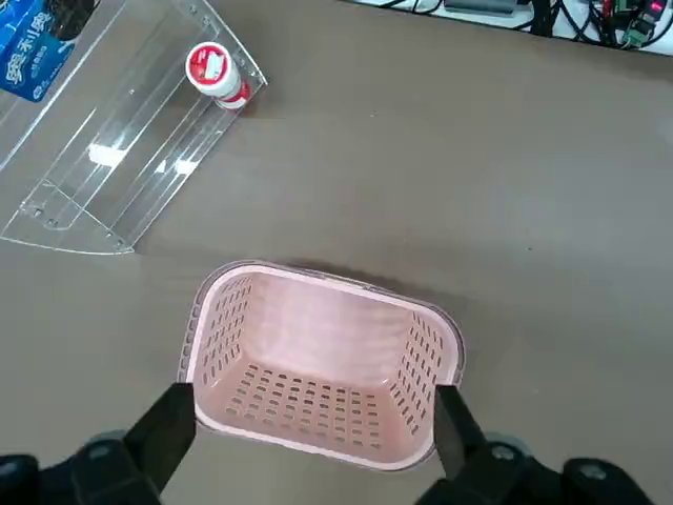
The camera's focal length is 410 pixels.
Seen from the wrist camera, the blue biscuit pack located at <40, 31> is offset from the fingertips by 244 mm left.
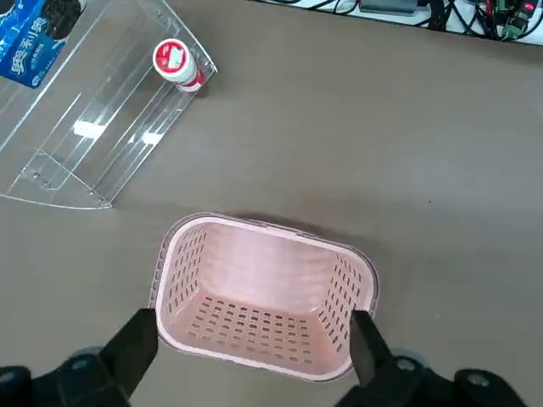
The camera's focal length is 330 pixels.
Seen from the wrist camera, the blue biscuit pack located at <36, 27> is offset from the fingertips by 240 mm left.
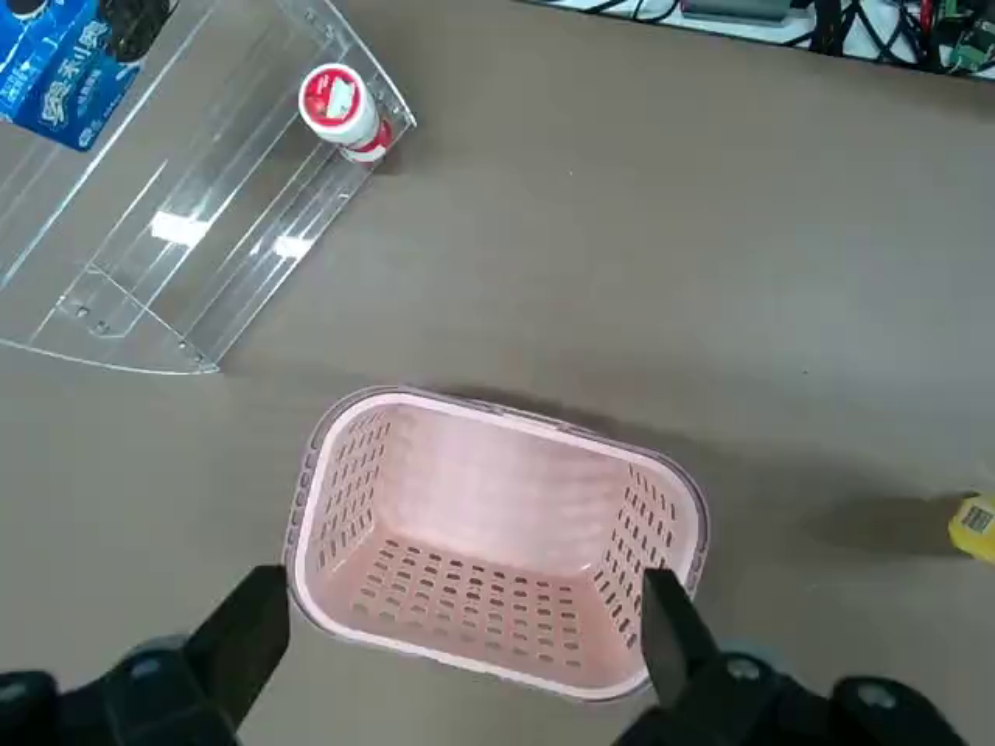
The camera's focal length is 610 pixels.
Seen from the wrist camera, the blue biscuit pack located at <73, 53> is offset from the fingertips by 236 mm left.
